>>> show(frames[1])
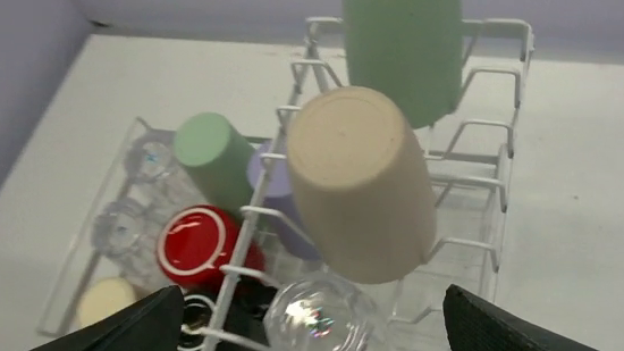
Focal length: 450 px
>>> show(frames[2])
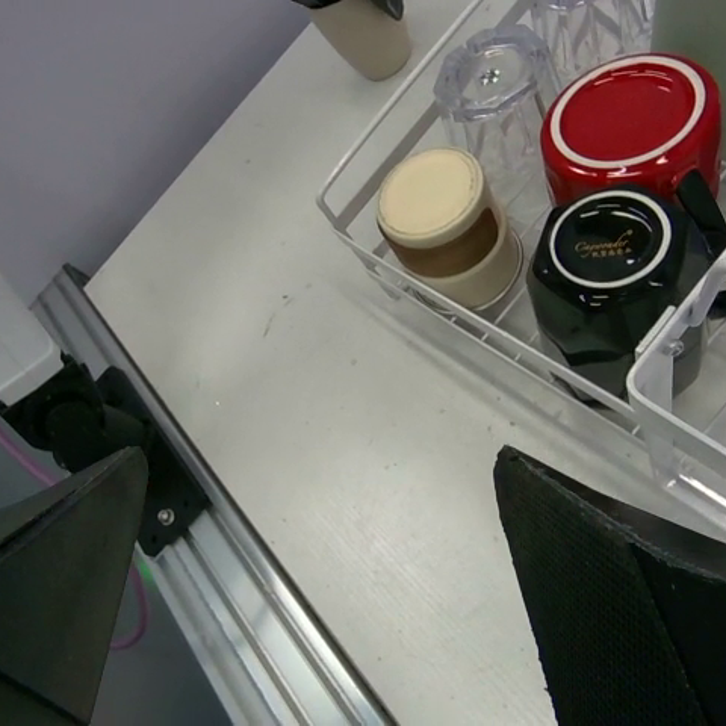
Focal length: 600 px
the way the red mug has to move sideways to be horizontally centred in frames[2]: left.
